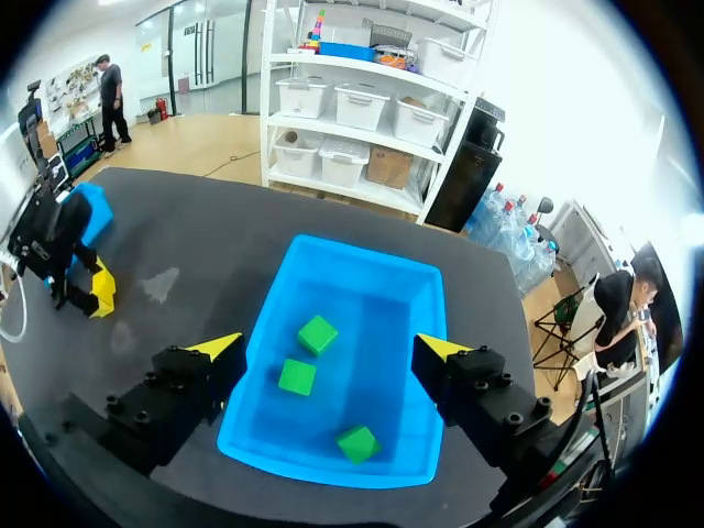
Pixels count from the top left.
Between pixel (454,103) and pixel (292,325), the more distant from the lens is pixel (454,103).
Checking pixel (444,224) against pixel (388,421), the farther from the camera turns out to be pixel (444,224).
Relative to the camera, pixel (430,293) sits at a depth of 24.3 centimetres.
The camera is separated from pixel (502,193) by 138.7 centimetres.
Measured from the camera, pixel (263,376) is 20.7 centimetres away.
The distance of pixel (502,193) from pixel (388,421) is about 179.8 centimetres.
